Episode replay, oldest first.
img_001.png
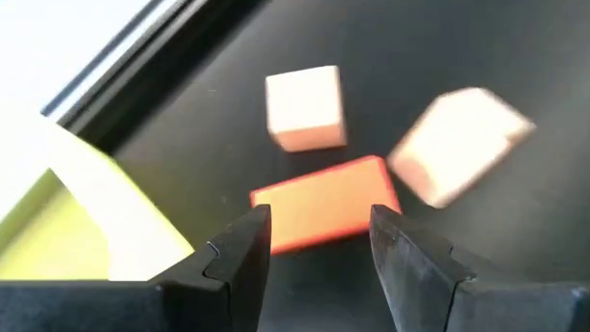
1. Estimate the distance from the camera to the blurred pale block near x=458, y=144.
12.7 cm
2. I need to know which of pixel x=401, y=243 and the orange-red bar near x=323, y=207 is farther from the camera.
the orange-red bar near x=323, y=207
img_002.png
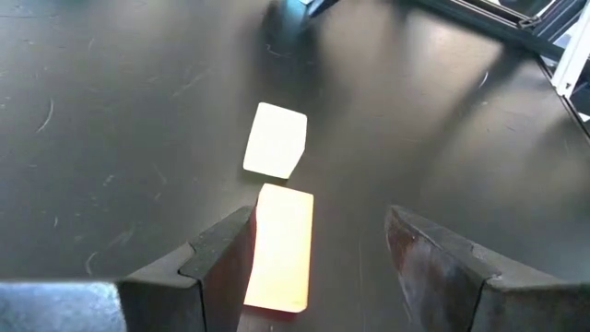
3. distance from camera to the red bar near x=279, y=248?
14.2 cm
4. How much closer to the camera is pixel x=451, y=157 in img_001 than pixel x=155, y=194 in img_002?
2.5 cm
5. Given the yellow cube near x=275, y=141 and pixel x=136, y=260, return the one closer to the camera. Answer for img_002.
pixel x=136, y=260
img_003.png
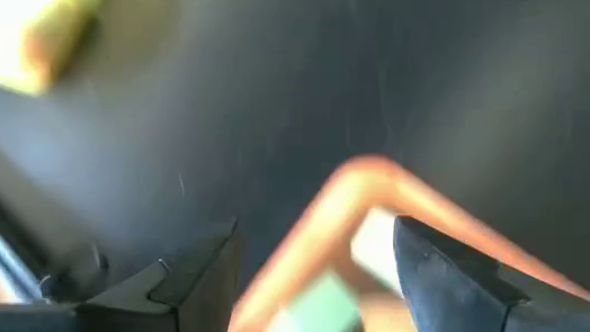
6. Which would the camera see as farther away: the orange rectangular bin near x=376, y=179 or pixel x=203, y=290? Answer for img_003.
the orange rectangular bin near x=376, y=179
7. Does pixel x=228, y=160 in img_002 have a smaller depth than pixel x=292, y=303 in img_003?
yes
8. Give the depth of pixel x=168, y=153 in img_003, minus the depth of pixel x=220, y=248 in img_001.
18.3 cm
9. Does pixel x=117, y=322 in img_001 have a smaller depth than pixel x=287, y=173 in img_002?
yes
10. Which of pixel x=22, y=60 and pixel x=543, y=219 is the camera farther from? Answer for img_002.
pixel x=543, y=219
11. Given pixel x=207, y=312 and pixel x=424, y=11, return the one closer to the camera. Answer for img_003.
pixel x=207, y=312
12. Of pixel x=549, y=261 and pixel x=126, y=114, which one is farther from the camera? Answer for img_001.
pixel x=126, y=114
